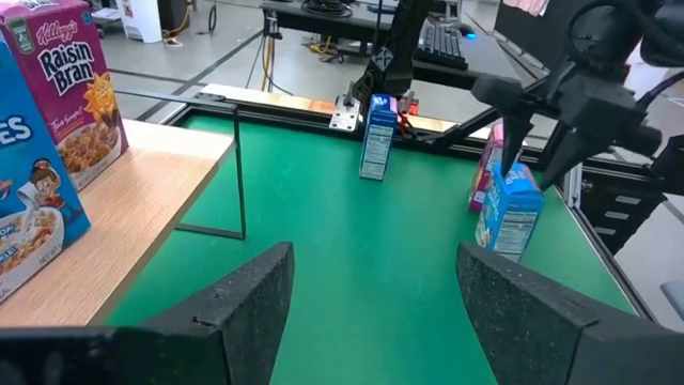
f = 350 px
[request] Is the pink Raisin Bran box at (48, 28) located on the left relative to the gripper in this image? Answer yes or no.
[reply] yes
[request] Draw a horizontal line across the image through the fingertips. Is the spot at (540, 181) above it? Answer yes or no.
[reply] yes
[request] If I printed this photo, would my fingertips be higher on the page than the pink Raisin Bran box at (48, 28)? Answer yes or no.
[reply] no
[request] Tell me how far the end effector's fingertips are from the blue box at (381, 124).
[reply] roughly 44.0cm
